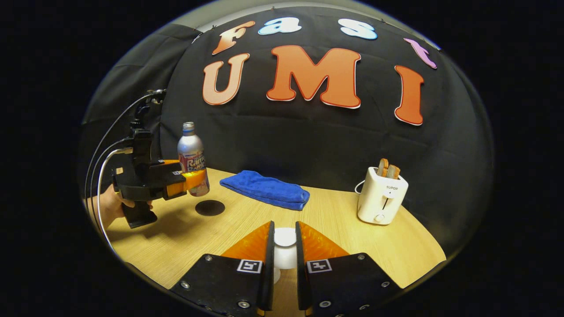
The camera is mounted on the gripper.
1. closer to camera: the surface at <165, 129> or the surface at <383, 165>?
the surface at <383, 165>
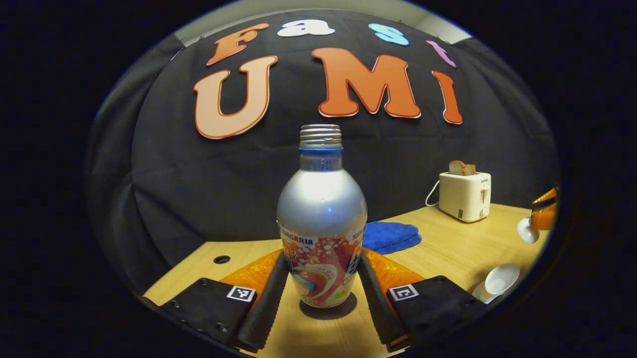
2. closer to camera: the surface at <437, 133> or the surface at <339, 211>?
the surface at <339, 211>
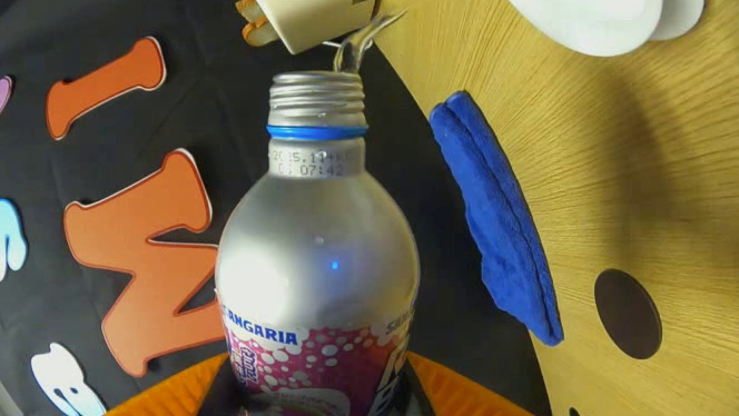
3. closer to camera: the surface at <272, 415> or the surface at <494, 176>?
the surface at <272, 415>
